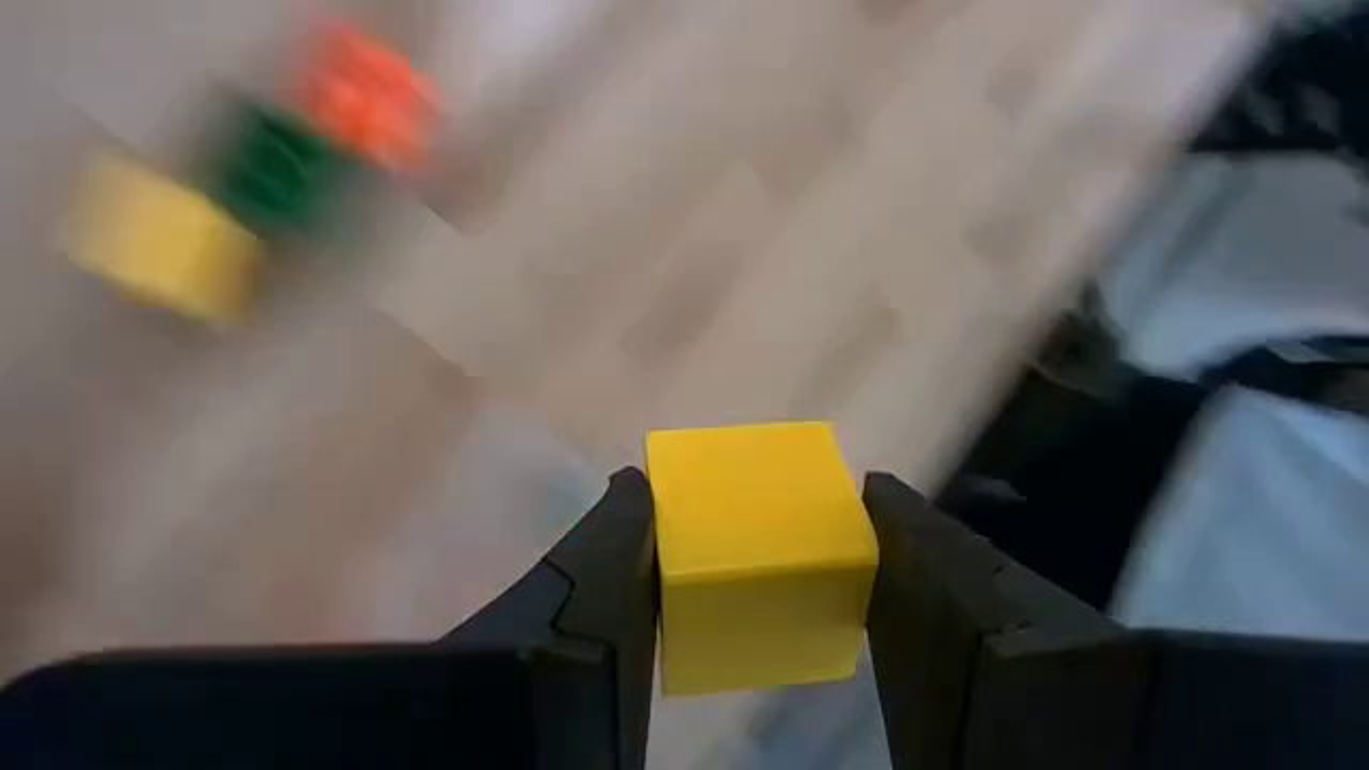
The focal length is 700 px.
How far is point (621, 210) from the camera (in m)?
0.290
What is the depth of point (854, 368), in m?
0.382
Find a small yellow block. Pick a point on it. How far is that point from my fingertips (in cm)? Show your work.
Where the fingertips would meet: pixel (753, 512), depth ≈ 11.0 cm
Small yellow block: pixel (756, 548), depth ≈ 8.7 cm
Ahead = object depth - fingertip depth = 8.7 - 11.0 = -2.3 cm
Right of the fingertips ≈ -0.2 cm
Down from the fingertips ≈ 0.1 cm
Straight-line distance = √(ahead² + right² + down²) = √((-2.3)² + (-0.2)² + 0.1²) = 2.3 cm
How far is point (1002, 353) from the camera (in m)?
0.445
